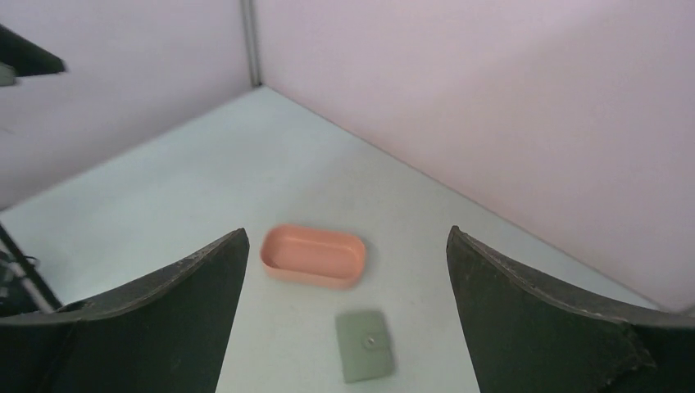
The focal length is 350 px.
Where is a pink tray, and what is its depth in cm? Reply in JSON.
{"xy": [315, 257], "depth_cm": 67.9}
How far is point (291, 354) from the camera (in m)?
0.560
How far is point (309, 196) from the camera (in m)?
0.787
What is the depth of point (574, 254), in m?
0.738
